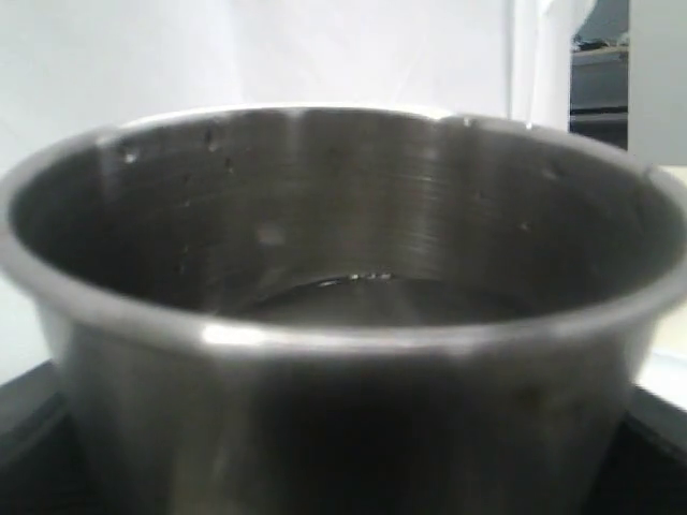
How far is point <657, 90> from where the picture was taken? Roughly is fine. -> About 2241 millimetres
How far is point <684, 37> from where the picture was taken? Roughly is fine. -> About 2102 millimetres
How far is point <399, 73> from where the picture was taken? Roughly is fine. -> About 578 millimetres
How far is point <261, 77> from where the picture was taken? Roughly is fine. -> About 445 millimetres
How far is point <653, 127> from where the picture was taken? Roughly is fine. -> About 2230 millimetres
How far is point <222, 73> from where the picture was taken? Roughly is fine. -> About 417 millimetres
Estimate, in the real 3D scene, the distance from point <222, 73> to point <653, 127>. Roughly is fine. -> About 2310 millimetres
